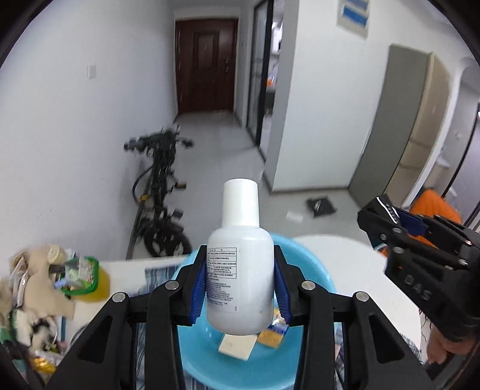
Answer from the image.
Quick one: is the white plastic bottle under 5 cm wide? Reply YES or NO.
YES

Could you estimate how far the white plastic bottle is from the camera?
About 9.4 cm.

